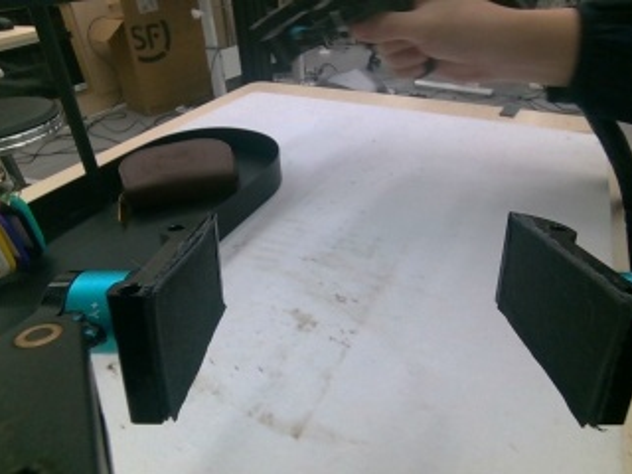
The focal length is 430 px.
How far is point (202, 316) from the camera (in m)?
0.091
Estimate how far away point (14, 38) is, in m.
1.310
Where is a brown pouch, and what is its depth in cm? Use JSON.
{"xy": [184, 172], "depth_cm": 39.4}
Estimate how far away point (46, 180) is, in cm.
49.5
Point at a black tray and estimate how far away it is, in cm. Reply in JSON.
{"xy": [93, 243], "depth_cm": 35.3}
